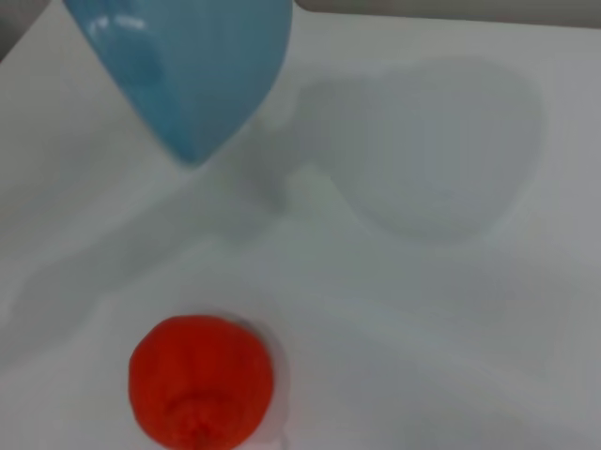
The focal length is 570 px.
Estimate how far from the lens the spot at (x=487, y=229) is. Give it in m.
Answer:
~0.328 m
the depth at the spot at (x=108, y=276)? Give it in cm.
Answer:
~44.1 cm
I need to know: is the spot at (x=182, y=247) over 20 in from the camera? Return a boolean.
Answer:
False
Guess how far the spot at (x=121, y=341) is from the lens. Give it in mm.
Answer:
~401 mm
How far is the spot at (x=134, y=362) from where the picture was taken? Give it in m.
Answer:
~0.323 m
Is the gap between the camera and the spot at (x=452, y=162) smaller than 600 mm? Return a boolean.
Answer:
True
